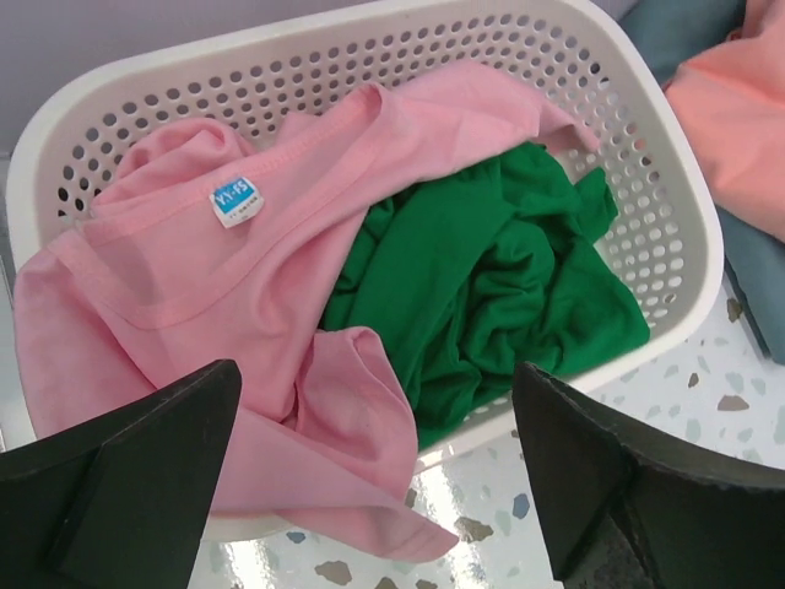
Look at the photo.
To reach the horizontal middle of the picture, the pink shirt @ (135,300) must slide right.
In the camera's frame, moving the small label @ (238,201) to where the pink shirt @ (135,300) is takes 5 cm left, 5 cm down and 1 cm back.
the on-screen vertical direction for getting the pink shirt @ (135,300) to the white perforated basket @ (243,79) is up
